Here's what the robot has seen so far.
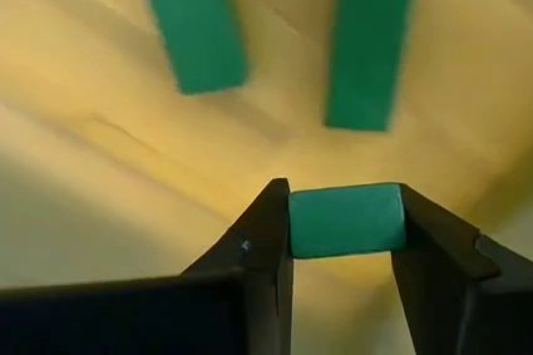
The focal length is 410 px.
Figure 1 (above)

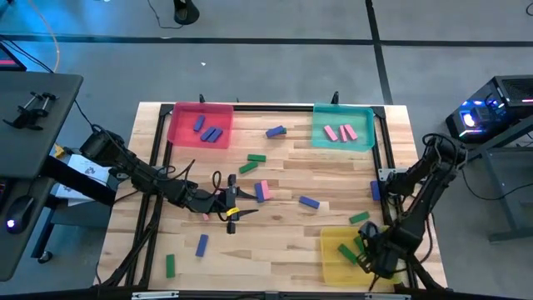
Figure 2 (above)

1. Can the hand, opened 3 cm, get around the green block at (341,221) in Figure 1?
yes
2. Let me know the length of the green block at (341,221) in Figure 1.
2.4 cm or so.
